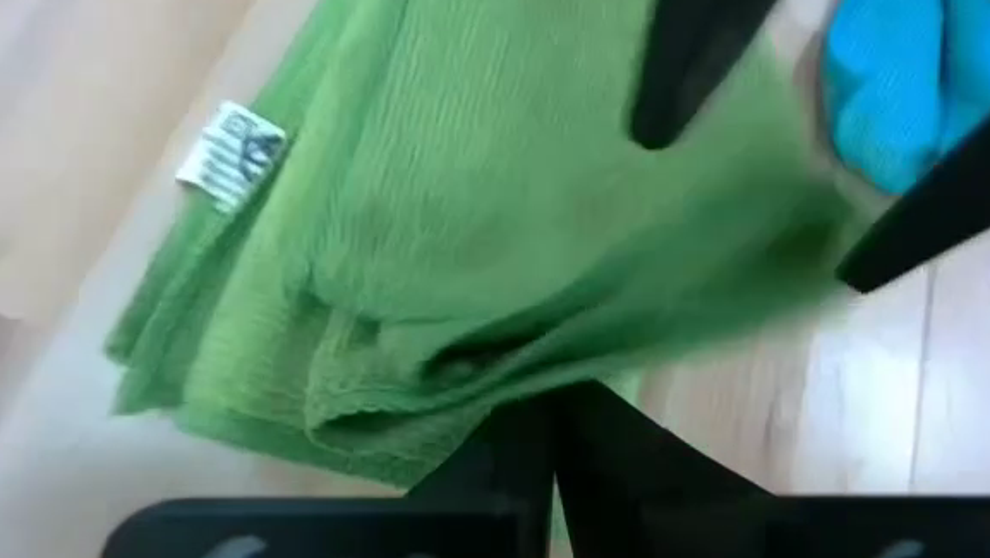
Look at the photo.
less depth (the cloth located at (915,86) vs the green towel) = green towel
real distance the green towel located at (469,258) to the cloth located at (915,86) (cm) = 18
the white care label z distance from camera (cm) = 12
